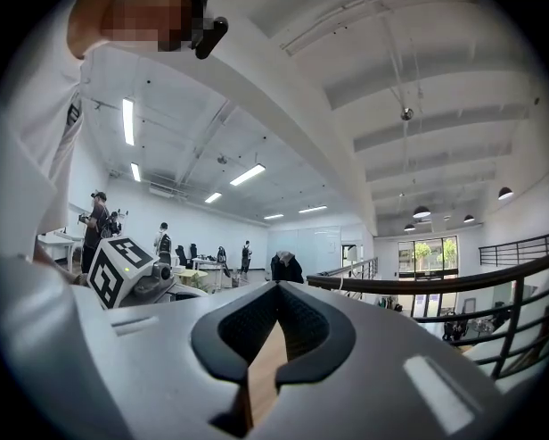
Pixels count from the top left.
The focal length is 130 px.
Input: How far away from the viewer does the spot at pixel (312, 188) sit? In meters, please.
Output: 4.59
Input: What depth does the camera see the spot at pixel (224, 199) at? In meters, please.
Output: 5.69
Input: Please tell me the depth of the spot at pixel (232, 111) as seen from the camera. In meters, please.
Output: 1.80
